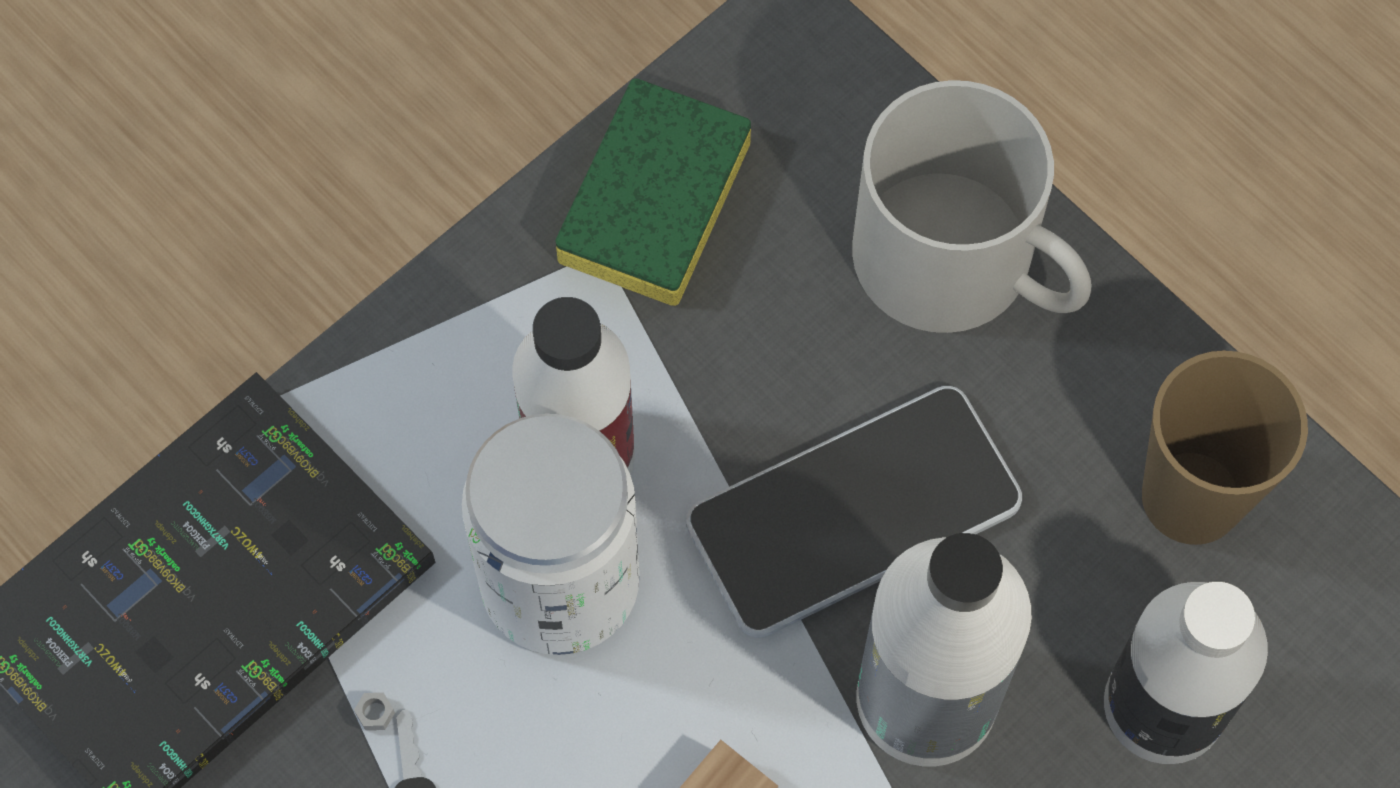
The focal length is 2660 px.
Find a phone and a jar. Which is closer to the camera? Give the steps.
Phone: at (851, 510), depth: about 128.9 cm
Jar: at (552, 533), depth: about 115.3 cm
Compare the depths: 115.3 < 128.9
Closer to the camera: jar
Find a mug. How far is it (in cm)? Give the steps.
Position in the image: (963, 195)
Endpoints: (939, 82), (981, 324)
Apparent span = sqrt((981 - 939)^2 + (324 - 82)^2) = 246 px
True span: about 12.5 cm
Depth = focal length * true span / apparent span = 2660 * 12.5 / 246 = 135.2 cm
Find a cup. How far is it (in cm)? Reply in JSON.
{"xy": [1219, 443], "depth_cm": 129.1}
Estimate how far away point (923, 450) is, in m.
1.301
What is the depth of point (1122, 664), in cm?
120.8
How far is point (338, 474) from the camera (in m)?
1.287
